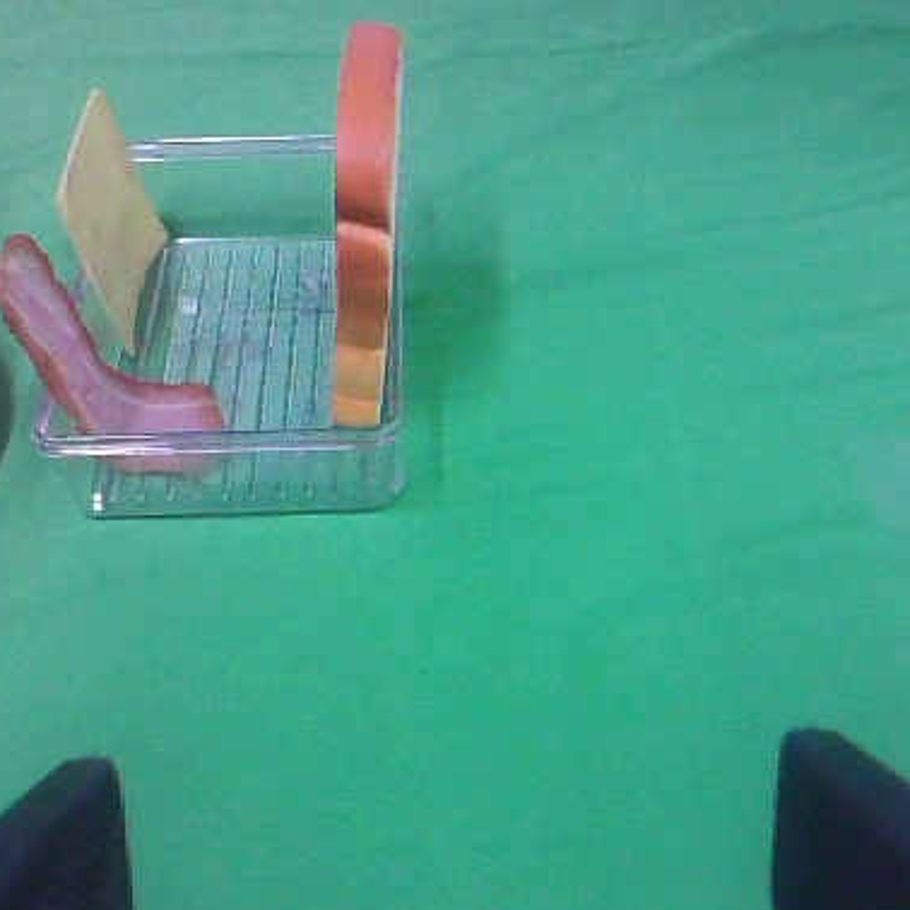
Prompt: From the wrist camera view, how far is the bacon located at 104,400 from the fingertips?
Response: Distance is 392 mm.

